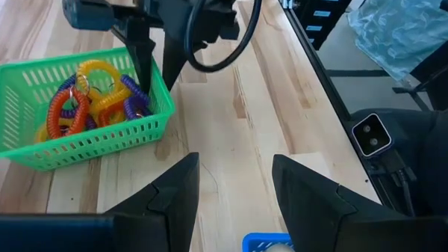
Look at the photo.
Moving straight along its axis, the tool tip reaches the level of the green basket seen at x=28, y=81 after 16.2 centimetres.
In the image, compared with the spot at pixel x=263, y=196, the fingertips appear higher.
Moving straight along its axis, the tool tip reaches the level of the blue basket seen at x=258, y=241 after 4.9 centimetres.
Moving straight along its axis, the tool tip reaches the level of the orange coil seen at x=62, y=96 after 14.1 centimetres.
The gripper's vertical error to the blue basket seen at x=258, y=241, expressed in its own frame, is 9.2 centimetres down.
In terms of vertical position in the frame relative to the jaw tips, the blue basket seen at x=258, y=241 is further down.
